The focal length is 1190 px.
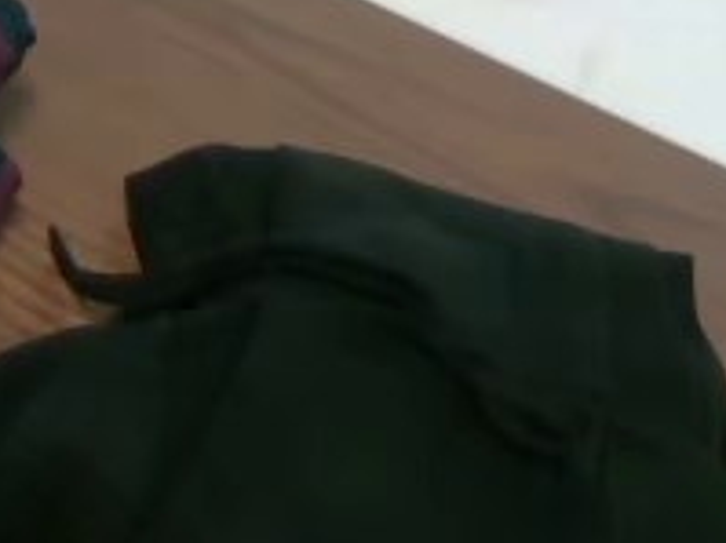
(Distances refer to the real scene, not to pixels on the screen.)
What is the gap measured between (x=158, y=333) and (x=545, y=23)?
37.7 centimetres

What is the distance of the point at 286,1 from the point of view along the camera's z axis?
0.593 m

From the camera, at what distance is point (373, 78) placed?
0.561 metres

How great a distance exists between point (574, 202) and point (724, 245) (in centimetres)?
7.0

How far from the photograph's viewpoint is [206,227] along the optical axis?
372 mm

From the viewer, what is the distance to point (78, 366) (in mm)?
292

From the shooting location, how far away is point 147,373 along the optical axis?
293 mm

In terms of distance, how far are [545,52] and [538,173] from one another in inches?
4.34

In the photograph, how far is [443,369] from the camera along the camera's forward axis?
1.078 ft

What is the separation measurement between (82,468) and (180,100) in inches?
9.60

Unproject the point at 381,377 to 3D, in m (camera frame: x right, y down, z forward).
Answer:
(0.003, 0.026, 0.310)

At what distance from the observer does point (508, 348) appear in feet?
1.166

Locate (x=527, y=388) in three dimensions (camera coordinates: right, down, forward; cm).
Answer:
(4.3, 3.1, 34.2)

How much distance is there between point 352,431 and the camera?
289mm

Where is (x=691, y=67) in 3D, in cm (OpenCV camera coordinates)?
(16.0, -10.3, 61.6)

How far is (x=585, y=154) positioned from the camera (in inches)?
22.73

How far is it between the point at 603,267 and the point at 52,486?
8.76 inches
